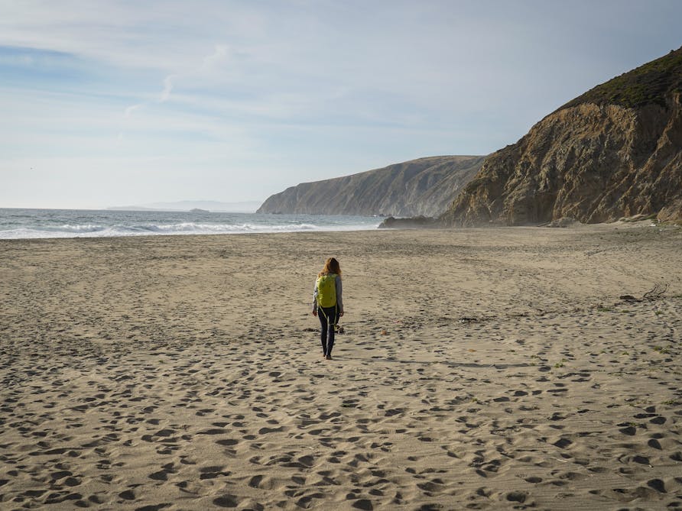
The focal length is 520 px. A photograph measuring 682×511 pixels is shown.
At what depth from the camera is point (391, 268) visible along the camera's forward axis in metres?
20.7

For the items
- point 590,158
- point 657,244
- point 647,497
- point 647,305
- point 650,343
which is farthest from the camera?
point 590,158

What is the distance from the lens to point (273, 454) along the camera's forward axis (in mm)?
4961

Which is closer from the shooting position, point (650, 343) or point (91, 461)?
point (91, 461)

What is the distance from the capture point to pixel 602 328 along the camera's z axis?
976 centimetres

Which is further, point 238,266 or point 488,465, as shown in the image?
point 238,266

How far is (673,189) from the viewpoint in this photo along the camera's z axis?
42.5 metres

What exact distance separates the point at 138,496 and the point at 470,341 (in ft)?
21.5

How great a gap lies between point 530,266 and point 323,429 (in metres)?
16.9

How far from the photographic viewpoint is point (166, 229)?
52083 millimetres

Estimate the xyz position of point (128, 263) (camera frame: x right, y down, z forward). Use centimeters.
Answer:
(-888, 32, 2190)

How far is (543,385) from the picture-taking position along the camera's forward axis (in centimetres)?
666

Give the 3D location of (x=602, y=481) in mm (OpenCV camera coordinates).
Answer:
(2115, 1833, 4206)

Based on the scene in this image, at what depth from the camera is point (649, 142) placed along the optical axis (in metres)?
47.1

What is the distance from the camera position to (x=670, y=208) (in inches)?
1564

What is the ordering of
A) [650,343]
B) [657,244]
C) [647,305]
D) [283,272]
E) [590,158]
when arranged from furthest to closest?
[590,158]
[657,244]
[283,272]
[647,305]
[650,343]

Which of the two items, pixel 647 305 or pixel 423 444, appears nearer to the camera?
pixel 423 444

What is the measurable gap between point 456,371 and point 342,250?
67.2 ft

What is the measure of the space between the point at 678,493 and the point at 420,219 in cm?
6638

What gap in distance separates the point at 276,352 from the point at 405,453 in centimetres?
451

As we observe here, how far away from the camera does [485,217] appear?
58.7 meters

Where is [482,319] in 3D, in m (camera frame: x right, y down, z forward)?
(3.17, 1.43, 11.62)

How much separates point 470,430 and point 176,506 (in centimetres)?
292
